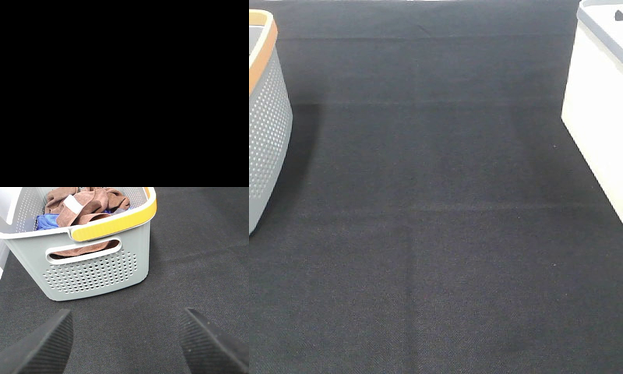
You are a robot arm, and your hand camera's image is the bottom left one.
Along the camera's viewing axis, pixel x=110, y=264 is 38 centimeters out.
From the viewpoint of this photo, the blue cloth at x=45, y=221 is 49 centimeters away.
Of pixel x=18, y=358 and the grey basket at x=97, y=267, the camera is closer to pixel x=18, y=358.
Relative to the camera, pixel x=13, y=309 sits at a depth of 45 centimeters.
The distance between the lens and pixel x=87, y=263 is 36 centimeters.
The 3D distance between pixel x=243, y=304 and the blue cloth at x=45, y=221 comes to 47 centimeters.
